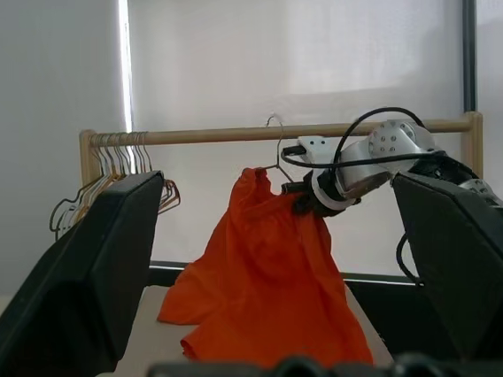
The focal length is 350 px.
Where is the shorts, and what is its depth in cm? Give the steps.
Position in the image: (267, 288)
Opposite edges: (204, 250), (371, 354)
Size in pixels = √((371 - 204)² + (354 - 250)²) = 197 px
Actual size ≈ 31.7 cm
Distance = focal length × actual size / size in pixels = 350 × 31.7 / 197 = 56.3 cm
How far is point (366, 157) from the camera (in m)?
0.412
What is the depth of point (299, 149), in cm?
48.5
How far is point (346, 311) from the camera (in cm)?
46.1
